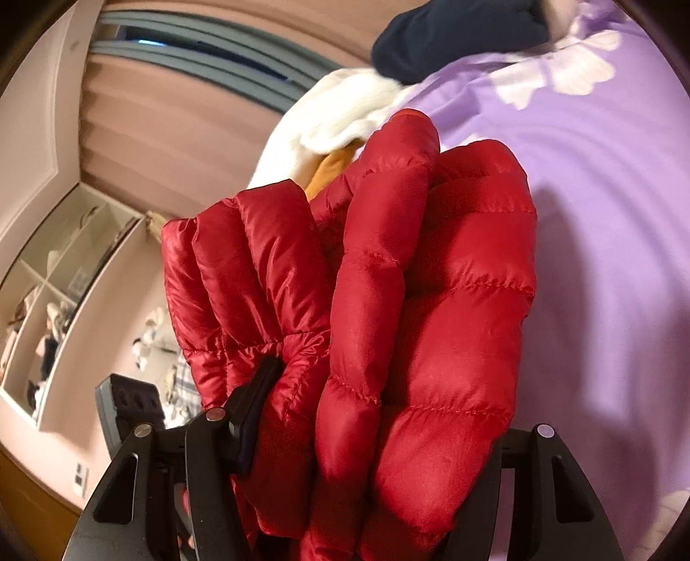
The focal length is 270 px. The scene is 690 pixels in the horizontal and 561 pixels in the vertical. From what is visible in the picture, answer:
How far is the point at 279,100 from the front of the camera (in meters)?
0.940

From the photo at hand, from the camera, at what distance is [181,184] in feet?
4.307

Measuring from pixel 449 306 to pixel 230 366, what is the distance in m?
0.093

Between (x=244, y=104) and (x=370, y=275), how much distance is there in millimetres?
1342

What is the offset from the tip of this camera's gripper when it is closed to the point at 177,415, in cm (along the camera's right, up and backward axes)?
(-70.8, -46.4, -75.5)

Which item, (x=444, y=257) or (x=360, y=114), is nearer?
(x=444, y=257)

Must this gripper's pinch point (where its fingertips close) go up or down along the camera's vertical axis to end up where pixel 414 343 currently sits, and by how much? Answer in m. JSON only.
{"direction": "up", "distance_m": 0.023}

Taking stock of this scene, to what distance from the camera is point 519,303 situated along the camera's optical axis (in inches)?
2.44

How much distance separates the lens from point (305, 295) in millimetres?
98

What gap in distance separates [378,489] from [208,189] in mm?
1683

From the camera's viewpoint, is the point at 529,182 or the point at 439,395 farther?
the point at 529,182

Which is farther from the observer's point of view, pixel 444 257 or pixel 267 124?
pixel 267 124

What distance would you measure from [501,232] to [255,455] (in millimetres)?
103

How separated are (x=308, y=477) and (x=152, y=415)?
24.0 cm

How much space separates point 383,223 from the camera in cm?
7.3

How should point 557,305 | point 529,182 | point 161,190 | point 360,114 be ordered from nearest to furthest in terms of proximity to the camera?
point 557,305 → point 529,182 → point 360,114 → point 161,190

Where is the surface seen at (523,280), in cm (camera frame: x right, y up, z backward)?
(4.9, 0.5, -6.2)

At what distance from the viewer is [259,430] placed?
0.077m

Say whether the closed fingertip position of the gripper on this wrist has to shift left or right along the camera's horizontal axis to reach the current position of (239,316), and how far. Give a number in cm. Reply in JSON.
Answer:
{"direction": "left", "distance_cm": 4.4}

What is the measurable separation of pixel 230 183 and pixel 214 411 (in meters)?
1.545

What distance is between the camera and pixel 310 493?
0.072 meters

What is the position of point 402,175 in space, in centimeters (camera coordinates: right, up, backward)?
(1.8, 3.7, -7.5)

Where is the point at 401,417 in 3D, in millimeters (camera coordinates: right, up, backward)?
(16, -33, -68)

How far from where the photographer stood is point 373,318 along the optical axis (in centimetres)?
6.9

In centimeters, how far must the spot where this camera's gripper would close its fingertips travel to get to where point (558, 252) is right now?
15.2

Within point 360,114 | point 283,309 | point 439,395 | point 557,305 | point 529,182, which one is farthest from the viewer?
point 360,114

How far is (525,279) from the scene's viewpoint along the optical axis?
0.062 meters
